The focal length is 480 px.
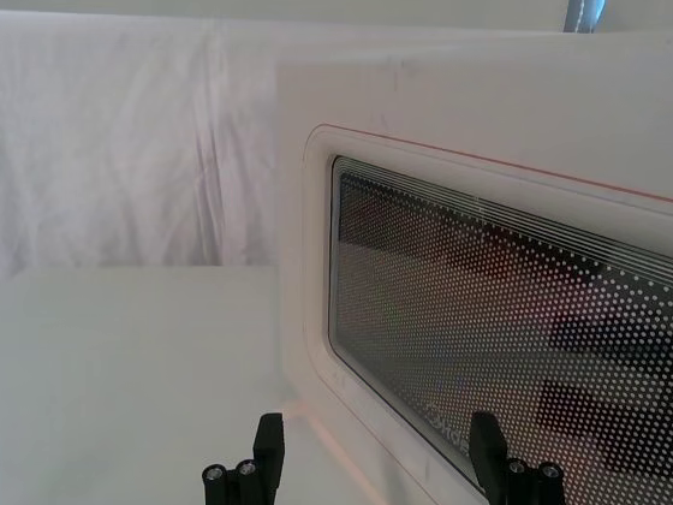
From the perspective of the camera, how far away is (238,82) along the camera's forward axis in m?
0.622

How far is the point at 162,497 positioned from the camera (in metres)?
0.289

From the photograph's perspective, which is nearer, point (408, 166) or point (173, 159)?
point (408, 166)

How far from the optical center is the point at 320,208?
280mm

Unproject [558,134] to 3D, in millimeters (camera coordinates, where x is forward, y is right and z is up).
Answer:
(140, 66, 35)

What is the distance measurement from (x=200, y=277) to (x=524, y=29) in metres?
0.739

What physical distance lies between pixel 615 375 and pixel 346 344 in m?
0.158

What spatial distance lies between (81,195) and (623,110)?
68.3 centimetres

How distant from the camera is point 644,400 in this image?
155 mm

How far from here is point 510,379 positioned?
0.187 metres

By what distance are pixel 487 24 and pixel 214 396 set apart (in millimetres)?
817

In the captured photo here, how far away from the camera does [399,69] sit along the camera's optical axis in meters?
0.194

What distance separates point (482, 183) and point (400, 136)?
4.4 centimetres

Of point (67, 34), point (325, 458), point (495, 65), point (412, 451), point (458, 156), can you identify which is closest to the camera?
point (495, 65)

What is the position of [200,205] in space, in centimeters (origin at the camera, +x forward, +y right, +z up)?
(67.2, -19.0, 6.6)

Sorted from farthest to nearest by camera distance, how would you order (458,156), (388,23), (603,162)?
(388,23)
(458,156)
(603,162)

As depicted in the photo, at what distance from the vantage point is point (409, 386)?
243 millimetres

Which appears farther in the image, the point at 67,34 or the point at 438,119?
the point at 67,34

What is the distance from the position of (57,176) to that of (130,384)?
388 millimetres

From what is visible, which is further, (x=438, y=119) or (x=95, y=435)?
(x=95, y=435)

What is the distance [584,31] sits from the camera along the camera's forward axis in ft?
2.867

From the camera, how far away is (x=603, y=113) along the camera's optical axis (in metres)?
0.126

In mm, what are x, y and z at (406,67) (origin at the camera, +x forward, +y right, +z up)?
(190, 28, 73)
